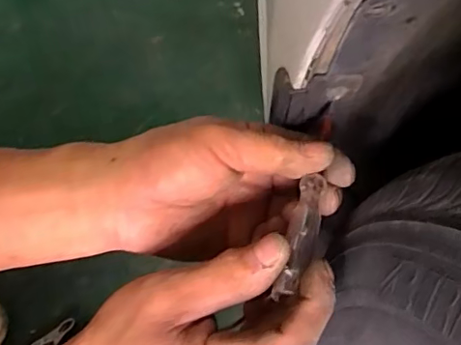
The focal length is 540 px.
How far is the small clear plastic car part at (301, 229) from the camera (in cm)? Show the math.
Endpoints: (319, 174), (285, 297)
Real span ≈ 6.5 cm
Apparent span = √((319 - 285)² + (297 - 174)²) = 128 px
Depth = focal length · real span / apparent span = 540 · 6.5 / 128 = 27.4 cm
